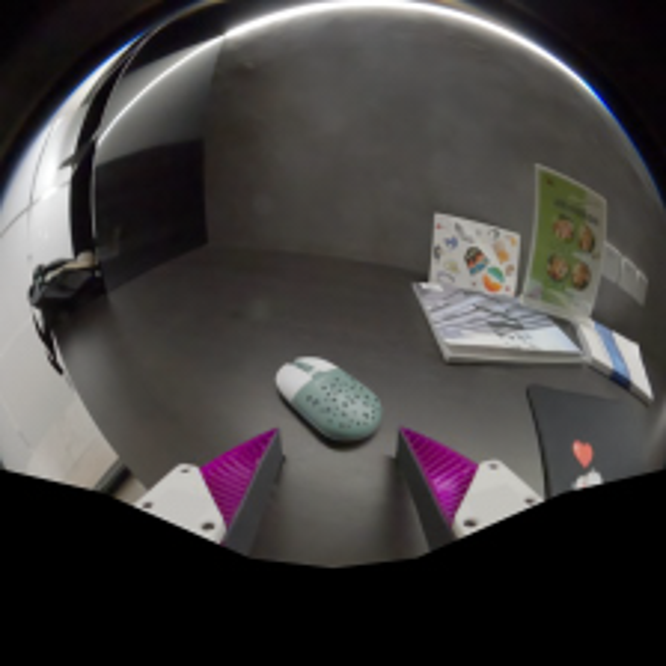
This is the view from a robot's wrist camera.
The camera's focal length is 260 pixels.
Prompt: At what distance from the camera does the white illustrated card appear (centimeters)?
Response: Looks like 46.7 centimetres.

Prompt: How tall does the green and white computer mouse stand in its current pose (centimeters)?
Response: I'd say 2.7 centimetres.

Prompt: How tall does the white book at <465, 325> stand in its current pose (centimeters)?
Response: It's 2.6 centimetres tall.

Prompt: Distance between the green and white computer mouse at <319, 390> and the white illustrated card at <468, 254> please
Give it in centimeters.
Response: Best guess: 43.6 centimetres.

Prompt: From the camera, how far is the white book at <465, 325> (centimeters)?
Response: 34.7 centimetres.

